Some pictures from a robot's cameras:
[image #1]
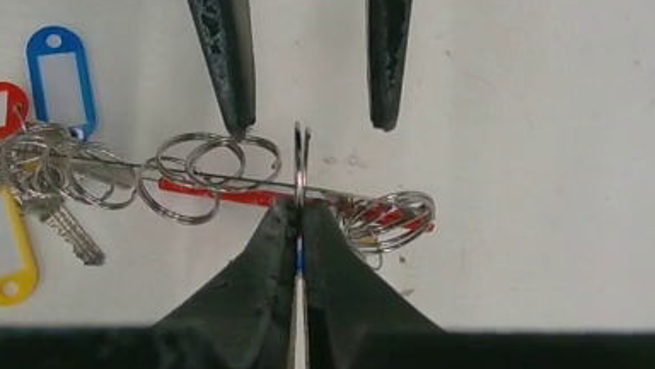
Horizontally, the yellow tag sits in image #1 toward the left.
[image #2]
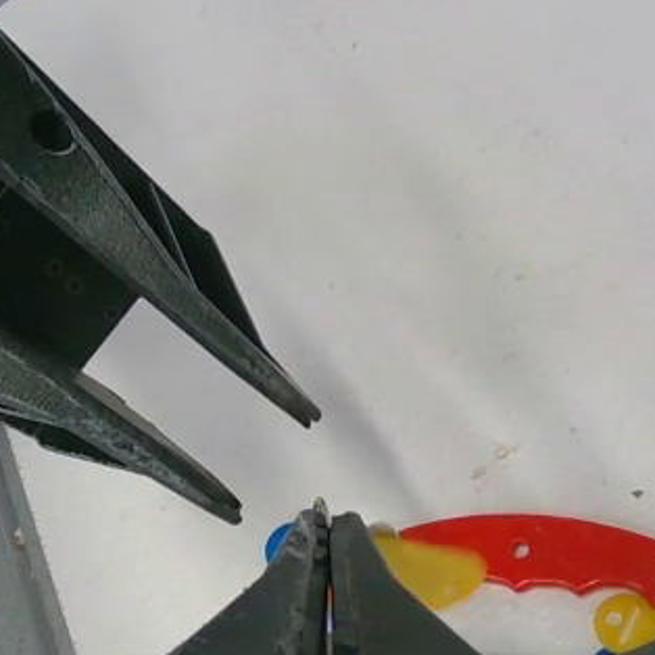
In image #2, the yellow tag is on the right.
